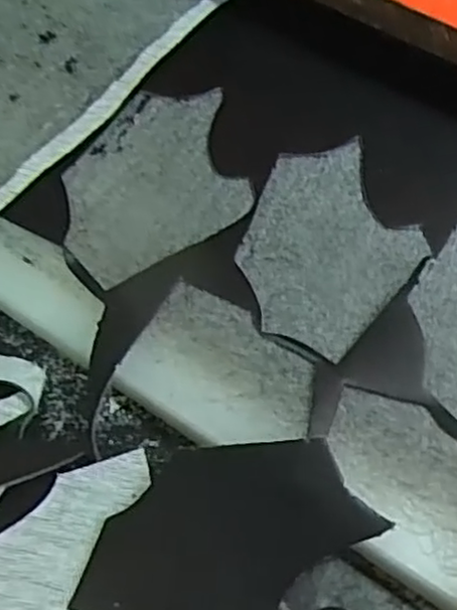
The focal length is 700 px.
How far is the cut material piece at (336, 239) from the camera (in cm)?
38.3
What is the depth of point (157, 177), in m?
0.398
